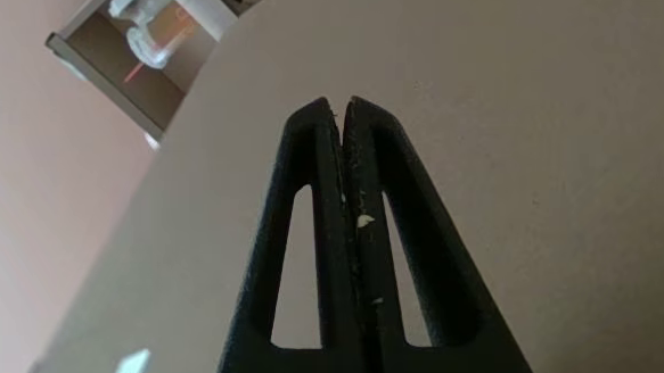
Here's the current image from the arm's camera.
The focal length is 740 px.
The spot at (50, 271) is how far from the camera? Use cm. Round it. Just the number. 183
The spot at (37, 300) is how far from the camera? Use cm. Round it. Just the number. 188
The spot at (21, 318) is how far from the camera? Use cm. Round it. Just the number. 192
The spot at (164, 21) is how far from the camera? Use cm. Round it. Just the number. 137
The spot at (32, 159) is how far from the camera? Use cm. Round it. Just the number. 166
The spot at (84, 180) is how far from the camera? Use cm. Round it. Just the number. 169
